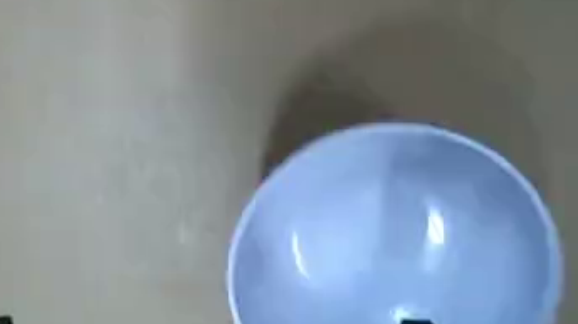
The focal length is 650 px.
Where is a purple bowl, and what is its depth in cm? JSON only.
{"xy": [394, 269], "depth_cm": 30.0}
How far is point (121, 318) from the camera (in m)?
0.332
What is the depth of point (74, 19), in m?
0.293
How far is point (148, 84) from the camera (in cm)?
30.0
